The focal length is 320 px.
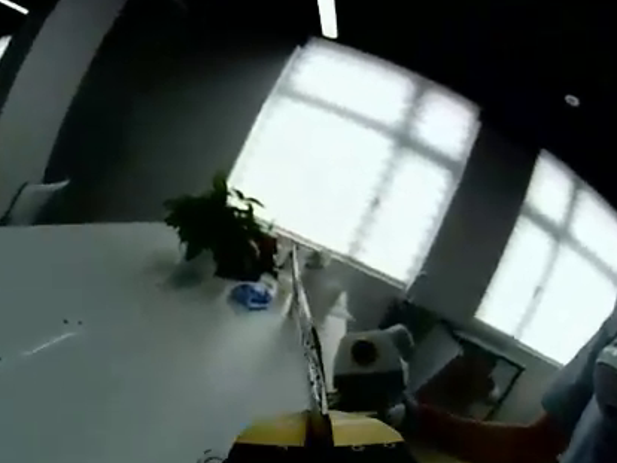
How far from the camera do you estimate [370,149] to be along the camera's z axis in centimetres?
249.2

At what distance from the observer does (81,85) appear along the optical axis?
2.43m

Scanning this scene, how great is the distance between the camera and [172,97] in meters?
2.45

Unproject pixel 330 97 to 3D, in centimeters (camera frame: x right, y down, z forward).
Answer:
(18.0, -113.4, 248.7)

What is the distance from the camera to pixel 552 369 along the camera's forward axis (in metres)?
2.32

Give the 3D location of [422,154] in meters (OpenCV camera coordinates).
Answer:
(0.942, -0.667, 2.469)

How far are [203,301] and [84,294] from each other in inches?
15.29

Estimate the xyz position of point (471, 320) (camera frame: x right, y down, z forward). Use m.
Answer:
(1.435, 0.739, 2.416)

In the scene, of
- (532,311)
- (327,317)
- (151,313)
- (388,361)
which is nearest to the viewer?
(388,361)

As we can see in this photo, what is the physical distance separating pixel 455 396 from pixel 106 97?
4.21 metres

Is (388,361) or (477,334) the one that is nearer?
(388,361)

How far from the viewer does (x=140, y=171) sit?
8.118 feet

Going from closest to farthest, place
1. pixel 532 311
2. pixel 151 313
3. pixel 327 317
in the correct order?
pixel 151 313 → pixel 327 317 → pixel 532 311

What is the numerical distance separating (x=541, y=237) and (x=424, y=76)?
5.878ft

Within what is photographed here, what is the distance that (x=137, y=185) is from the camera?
8.150ft

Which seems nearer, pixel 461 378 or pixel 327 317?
pixel 327 317

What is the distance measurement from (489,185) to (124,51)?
369.9cm

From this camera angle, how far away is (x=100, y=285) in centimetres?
70.7

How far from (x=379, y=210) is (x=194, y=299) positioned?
188.7 cm

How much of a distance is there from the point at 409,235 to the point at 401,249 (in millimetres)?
127

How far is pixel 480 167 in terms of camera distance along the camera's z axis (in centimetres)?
239.7

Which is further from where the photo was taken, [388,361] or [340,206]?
[340,206]

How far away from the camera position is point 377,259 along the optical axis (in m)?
2.53
